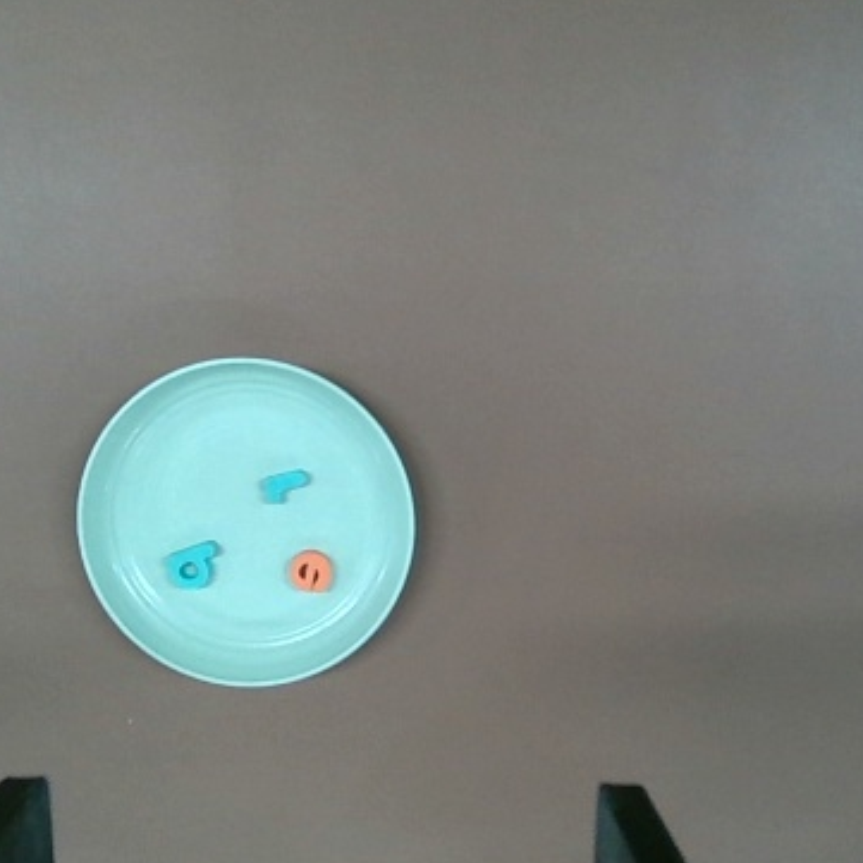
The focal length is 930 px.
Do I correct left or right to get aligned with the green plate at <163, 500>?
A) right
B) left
B
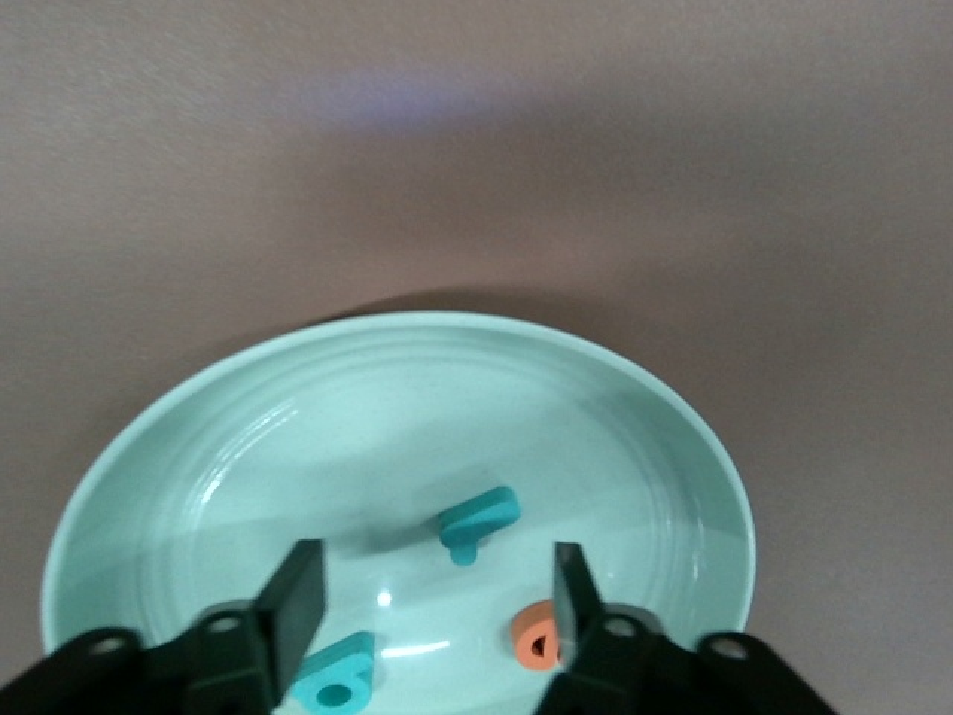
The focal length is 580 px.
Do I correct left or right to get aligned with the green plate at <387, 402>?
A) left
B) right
A
